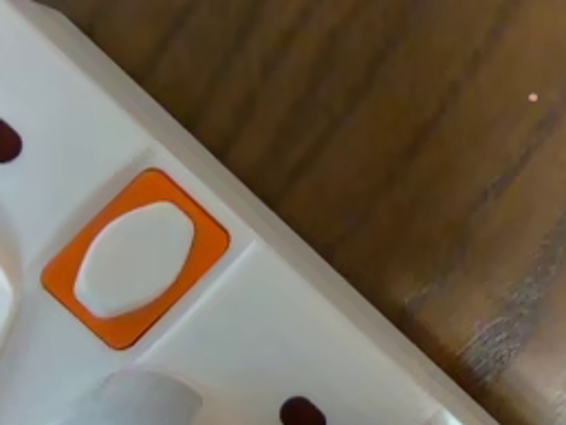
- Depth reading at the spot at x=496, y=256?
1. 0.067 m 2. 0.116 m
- 2
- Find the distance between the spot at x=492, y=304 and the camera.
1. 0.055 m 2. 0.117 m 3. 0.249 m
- 2
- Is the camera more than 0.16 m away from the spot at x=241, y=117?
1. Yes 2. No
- 2
